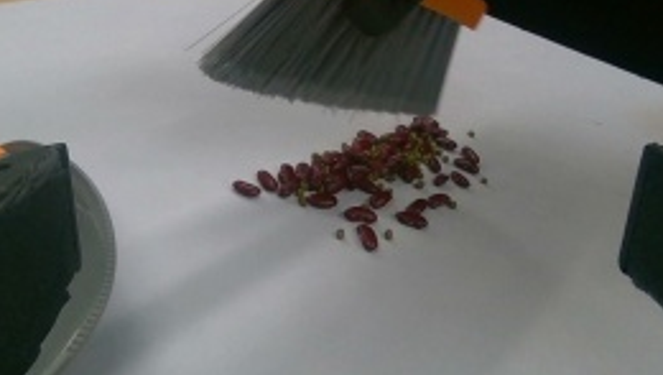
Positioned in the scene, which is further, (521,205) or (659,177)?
(521,205)

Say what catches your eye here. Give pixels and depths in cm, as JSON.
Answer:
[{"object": "grey bristles", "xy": [325, 57], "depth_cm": 23.8}]

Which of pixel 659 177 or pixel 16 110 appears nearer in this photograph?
pixel 659 177

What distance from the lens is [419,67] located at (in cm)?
27.2

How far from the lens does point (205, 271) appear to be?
0.24 metres

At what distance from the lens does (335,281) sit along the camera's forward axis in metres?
0.25

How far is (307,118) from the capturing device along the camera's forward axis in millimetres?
358

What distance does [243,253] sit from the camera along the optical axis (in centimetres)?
25.1

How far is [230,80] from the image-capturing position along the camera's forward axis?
0.745 ft

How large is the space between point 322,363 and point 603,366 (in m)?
0.12

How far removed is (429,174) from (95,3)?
30.1cm

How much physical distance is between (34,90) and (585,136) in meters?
0.39

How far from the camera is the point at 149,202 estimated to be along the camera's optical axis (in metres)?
0.26

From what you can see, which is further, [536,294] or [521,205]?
[521,205]

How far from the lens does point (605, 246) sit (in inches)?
12.67

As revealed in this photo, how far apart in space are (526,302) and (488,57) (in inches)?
12.48

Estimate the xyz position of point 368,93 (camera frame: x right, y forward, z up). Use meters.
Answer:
(0.017, 0.261, 0.045)

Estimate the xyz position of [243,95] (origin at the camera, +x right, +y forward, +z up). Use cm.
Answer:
(-5.9, 36.3, 6.1)
